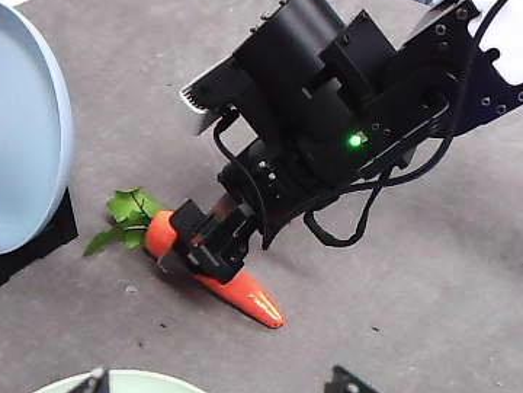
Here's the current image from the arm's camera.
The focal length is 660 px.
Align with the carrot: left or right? right
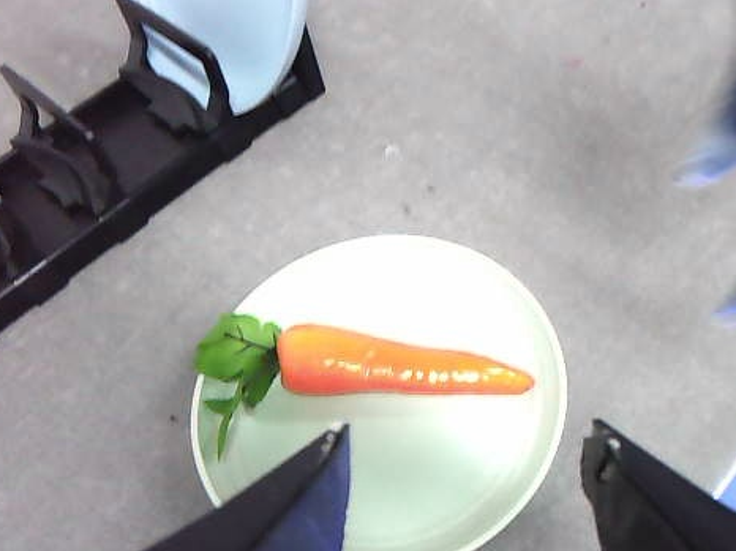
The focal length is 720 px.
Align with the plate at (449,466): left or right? left
